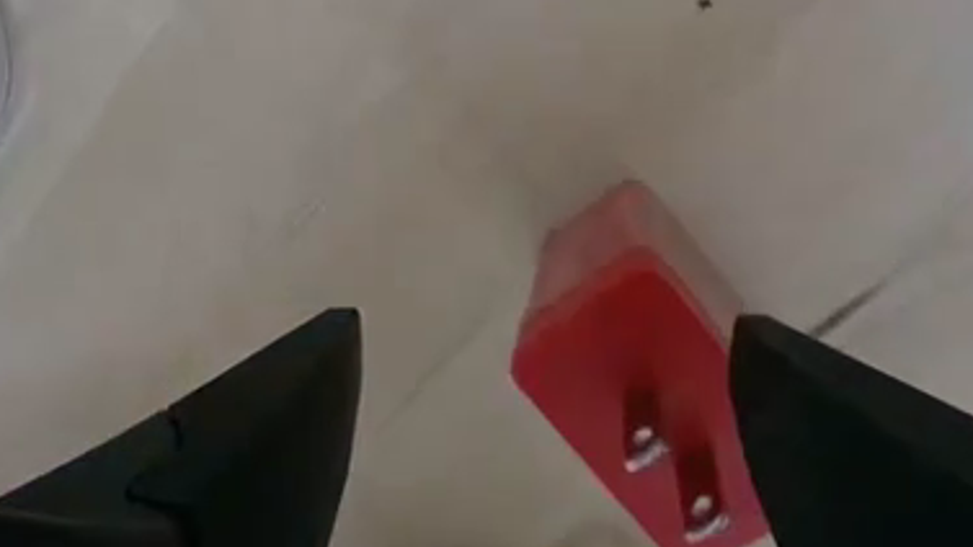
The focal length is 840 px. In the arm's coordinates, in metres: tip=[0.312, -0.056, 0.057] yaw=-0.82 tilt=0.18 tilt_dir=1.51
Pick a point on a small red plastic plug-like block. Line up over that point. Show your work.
Small red plastic plug-like block: pixel (625, 331)
Going straight down, the gripper lands at: (547, 290)
Offset right in the picture: about 0.012 m
Offset up in the picture: about -0.005 m
Picture right, in the arm's axes = (cos(yaw), sin(yaw)) = (cos(-0.82), sin(-0.82)) = (0.682, -0.731)
Picture up, in the arm's axes = (-sin(yaw), cos(yaw)) = (0.731, 0.682)
Move = offset right * picture right + offset up * picture up = 0.012 * (0.682, -0.731) + (-0.005) * (0.731, 0.682) = (0.005, -0.012) m
Goal = tip + move = (0.312, -0.056) + (0.005, -0.012) = (0.317, -0.068) m
Length of the move = sqrt(0.005^2 + (-0.012)^2) = 0.013 m
Already lined up (within 0.02 m)? 0.013 < 0.02, so yes
